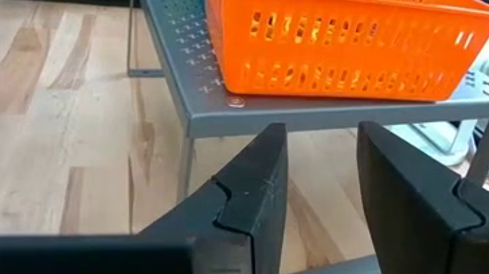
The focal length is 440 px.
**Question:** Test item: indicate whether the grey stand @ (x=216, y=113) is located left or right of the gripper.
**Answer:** Left

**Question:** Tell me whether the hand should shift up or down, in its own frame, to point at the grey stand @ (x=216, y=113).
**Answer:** Down

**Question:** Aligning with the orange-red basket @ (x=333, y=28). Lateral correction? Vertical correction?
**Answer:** Right 0.9 cm, then up 0.2 cm

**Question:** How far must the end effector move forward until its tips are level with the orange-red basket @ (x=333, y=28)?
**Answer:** Approx. 10.6 cm

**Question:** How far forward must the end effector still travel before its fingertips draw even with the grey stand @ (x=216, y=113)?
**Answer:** Approx. 8.1 cm

